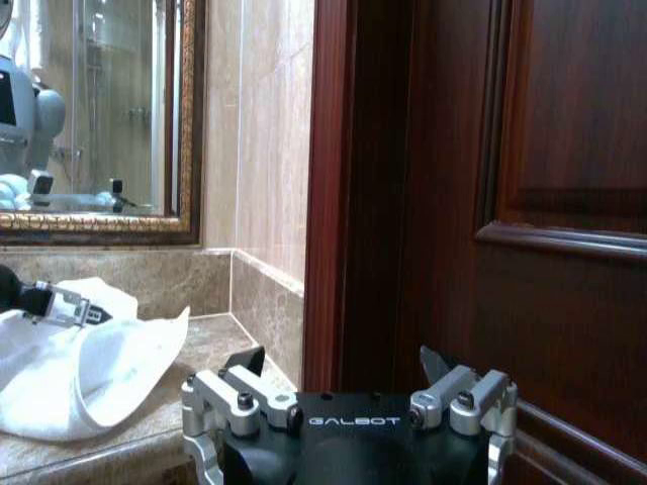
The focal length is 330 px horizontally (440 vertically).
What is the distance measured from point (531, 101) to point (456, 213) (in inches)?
4.65

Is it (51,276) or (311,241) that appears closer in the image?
(311,241)

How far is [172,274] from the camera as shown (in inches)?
28.40

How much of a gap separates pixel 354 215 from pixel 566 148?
232 mm

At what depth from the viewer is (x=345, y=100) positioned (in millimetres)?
419

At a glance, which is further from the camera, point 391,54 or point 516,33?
point 391,54

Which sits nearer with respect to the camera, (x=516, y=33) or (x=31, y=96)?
(x=516, y=33)

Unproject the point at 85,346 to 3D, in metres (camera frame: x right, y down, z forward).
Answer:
(-0.319, 0.097, 0.431)

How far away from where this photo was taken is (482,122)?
379mm

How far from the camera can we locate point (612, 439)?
282 mm

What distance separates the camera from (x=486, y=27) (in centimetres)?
37.4

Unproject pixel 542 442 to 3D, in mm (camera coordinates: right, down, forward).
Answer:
(218, 147, 329)

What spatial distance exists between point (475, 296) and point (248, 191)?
52.1cm

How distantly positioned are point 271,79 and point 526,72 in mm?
451

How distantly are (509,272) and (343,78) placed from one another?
260mm

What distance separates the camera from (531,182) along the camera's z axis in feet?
1.104

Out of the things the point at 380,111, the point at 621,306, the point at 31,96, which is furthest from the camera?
the point at 31,96

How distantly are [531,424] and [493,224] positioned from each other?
0.528 ft

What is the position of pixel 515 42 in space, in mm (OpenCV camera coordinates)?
(201, -164, 348)

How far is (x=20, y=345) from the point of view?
41.8 cm

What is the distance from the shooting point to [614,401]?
280 mm

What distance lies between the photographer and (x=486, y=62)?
37.4 centimetres

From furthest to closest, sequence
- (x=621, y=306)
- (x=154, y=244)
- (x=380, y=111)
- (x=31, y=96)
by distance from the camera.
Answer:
1. (x=31, y=96)
2. (x=154, y=244)
3. (x=380, y=111)
4. (x=621, y=306)
